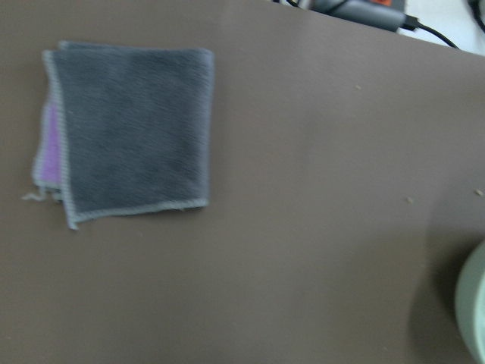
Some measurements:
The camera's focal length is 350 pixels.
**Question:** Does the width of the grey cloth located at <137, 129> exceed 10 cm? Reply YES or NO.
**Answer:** YES.

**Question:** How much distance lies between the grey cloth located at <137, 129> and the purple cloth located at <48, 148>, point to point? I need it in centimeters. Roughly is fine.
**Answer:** 7 cm.

